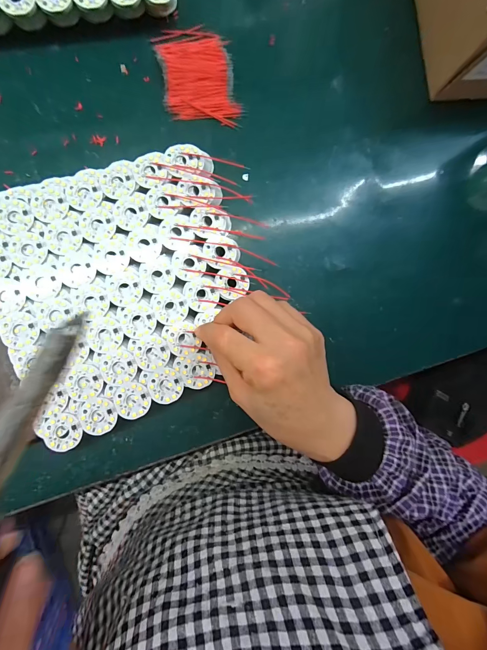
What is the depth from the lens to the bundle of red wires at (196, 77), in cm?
30.6
